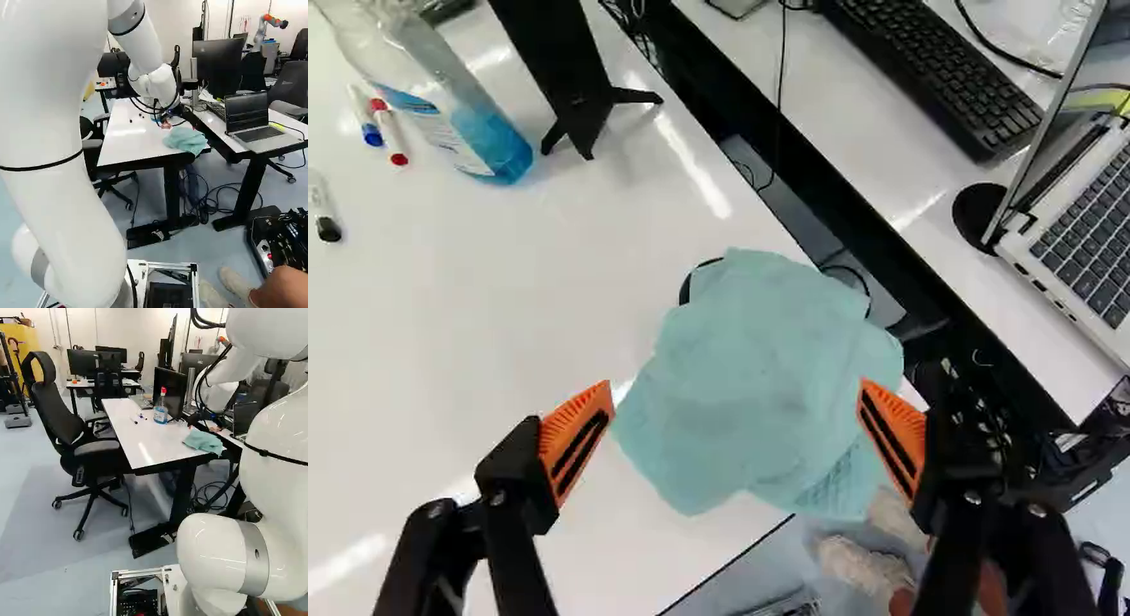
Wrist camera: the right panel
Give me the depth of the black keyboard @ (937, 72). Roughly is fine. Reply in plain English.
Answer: The distance between the lens and the black keyboard @ (937, 72) is 34 cm.
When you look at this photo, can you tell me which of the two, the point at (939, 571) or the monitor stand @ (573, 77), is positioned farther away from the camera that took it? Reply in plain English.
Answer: Of the point at (939, 571) and the monitor stand @ (573, 77), the more distant from the viewpoint is the monitor stand @ (573, 77).
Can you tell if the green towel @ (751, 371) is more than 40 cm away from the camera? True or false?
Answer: false
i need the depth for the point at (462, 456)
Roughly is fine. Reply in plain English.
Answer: Seen from the camera, the point at (462, 456) lies at a depth of 26 cm.
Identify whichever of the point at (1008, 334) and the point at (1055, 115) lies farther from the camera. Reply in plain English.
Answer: Of the point at (1008, 334) and the point at (1055, 115), the camera is farther from the point at (1008, 334).
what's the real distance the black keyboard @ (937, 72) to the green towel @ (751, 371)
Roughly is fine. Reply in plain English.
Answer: Measured point to point, the black keyboard @ (937, 72) and the green towel @ (751, 371) are 40 cm apart.
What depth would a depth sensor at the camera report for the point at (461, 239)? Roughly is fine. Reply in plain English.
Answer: Seen from the camera, the point at (461, 239) lies at a depth of 33 cm.
